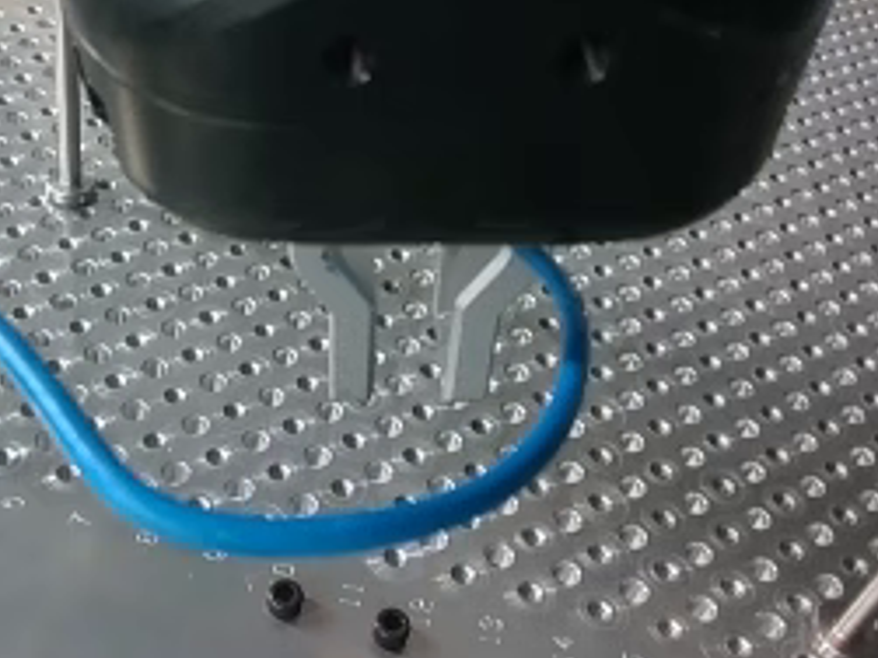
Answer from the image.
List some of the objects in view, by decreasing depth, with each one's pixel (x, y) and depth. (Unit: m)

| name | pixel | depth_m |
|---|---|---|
| metal rod | [68, 89] | 0.381 |
| black bolt | [285, 600] | 0.294 |
| black bolt | [393, 628] | 0.293 |

